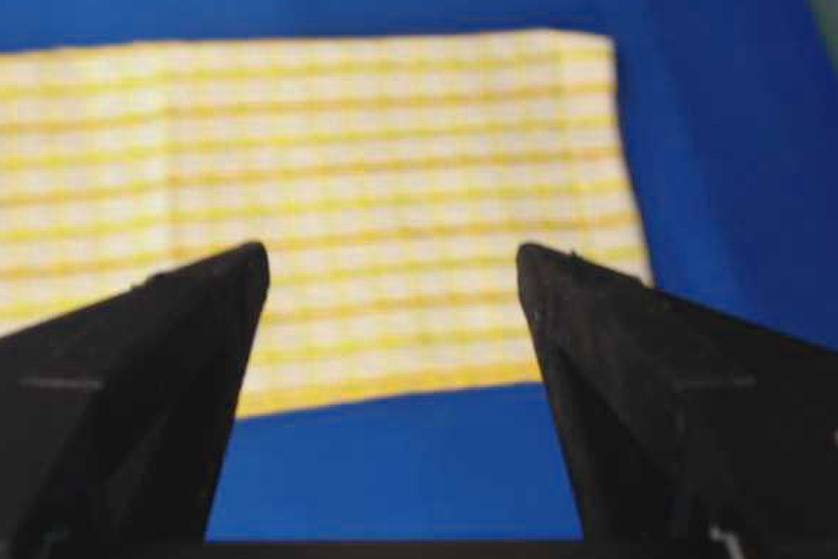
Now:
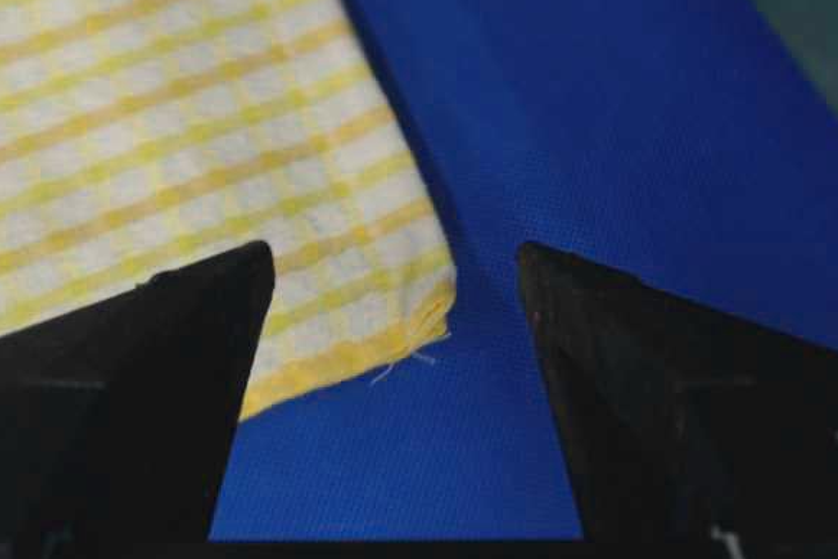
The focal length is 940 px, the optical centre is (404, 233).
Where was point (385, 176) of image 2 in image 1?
[622, 258]
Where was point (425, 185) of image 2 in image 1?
[645, 272]
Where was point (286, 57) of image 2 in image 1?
[573, 160]
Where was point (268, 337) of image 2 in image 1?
[524, 338]
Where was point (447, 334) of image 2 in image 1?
hidden
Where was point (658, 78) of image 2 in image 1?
[818, 249]
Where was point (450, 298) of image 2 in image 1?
hidden
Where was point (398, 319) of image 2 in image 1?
hidden
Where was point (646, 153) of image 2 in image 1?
[798, 297]
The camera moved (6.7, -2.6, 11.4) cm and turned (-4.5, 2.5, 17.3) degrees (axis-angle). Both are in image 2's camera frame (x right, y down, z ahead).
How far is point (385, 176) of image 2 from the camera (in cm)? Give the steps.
Same point in image 1: (622, 258)
Lens distortion: small
With the camera's turn undone = (622, 258) rotated by (4.5, -2.5, -17.3) degrees = (567, 126)
Disparity in x = 567 − 385 = 182 px
Pixels from centre = 567 − 404 = 163 px
Depth = (focal length × move right − pixels from centre × move ahead) ÷ disparity = (940 × 6.7 − 163 × 11.4) ÷ 182 = (6298 − 1858.2) ÷ 182 = 4439.8 ÷ 182 = 24.4 cm
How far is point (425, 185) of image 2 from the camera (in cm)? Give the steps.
Same point in image 1: (645, 272)
Lens distortion: small
With the camera's turn undone = (645, 272) rotated by (4.5, -2.5, -17.3) degrees = (593, 132)
Disparity in x = 593 − 425 = 168 px
Pixels from centre = 593 − 404 = 189 px
Depth = (focal length × move right − pixels from centre × move ahead) ÷ disparity = (940 × 6.7 − 189 × 11.4) ÷ 168 = (6298 − 2154.6) ÷ 168 = 4143.4 ÷ 168 = 24.7 cm
